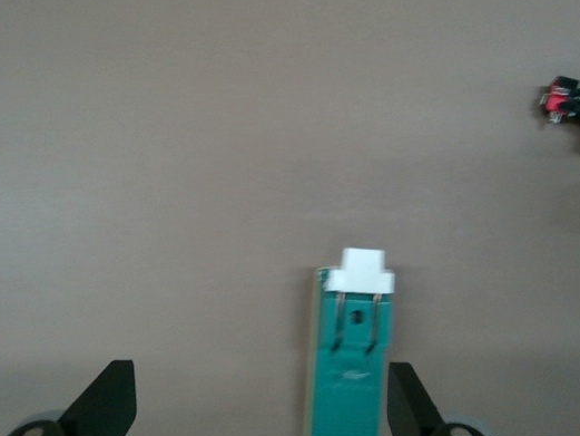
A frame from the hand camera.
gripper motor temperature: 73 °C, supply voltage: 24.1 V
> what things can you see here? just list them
teal block-like object with a white top, small red and black item, black gripper fingers
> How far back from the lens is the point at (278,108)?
32.9cm.
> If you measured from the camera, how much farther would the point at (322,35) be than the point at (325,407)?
7.1cm.
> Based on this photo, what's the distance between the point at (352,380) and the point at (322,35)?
25.6cm.
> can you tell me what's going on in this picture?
a gripper's two black fingers are over a plain greyish surface, with a teal object with a white end piece between them and a small red and black item off at the right edge.
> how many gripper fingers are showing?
there are two gripper fingers showing.
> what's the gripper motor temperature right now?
the gripper motor is at 73 °C.
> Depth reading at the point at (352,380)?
27.2cm.
